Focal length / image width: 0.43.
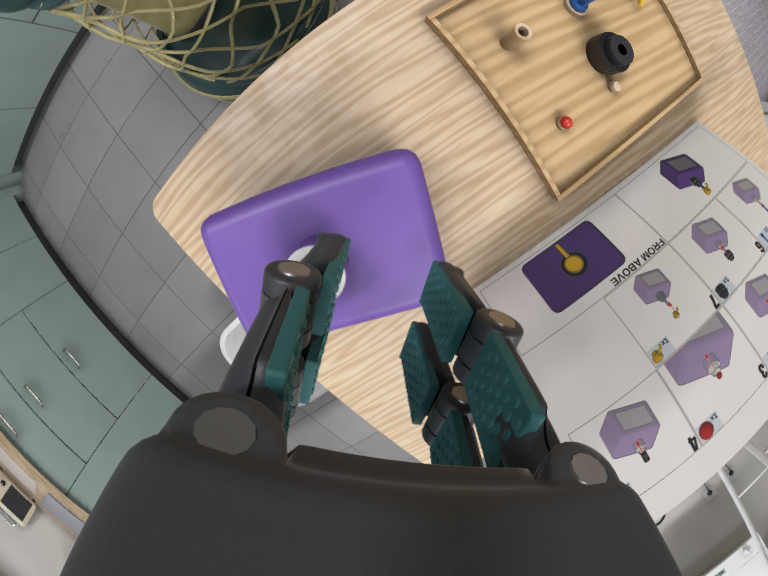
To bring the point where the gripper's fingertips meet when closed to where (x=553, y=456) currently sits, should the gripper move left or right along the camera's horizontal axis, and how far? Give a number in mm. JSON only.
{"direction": "right", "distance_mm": 31}

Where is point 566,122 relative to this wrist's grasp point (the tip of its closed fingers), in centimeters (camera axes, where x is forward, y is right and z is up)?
(13.8, 18.5, 17.9)

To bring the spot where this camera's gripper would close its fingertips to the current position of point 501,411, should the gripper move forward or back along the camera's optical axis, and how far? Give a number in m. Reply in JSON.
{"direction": "back", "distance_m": 0.060}

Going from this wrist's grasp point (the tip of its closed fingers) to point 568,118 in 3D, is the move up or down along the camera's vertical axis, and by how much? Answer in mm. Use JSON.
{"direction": "up", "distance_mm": 183}

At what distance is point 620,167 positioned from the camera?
0.996 ft

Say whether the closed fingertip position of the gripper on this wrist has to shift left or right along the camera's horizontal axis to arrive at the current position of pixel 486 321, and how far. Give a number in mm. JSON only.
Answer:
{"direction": "right", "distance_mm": 31}

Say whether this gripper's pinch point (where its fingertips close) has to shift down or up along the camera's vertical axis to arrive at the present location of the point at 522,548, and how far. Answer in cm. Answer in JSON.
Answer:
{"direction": "down", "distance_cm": 1.6}

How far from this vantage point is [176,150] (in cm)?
98.4

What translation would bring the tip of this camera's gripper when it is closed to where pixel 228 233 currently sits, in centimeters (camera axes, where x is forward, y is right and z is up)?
(7.3, -10.1, 4.9)

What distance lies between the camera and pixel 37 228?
3.331ft

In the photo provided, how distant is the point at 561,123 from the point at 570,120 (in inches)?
0.41

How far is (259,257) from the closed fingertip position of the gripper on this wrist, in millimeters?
118

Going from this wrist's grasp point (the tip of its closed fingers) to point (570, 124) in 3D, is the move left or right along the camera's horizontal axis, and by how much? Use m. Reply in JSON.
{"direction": "right", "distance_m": 0.190}

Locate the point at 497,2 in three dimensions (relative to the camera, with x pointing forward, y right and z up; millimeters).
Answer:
(230, 114, 286)

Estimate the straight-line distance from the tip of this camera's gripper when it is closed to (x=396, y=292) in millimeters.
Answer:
94

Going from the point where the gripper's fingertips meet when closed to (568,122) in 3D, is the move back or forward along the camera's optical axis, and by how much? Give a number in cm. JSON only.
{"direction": "forward", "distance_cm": 13.7}

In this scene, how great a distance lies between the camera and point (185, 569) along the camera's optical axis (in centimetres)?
1.7

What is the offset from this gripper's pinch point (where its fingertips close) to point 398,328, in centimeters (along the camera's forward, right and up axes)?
(24.8, 1.9, -3.3)
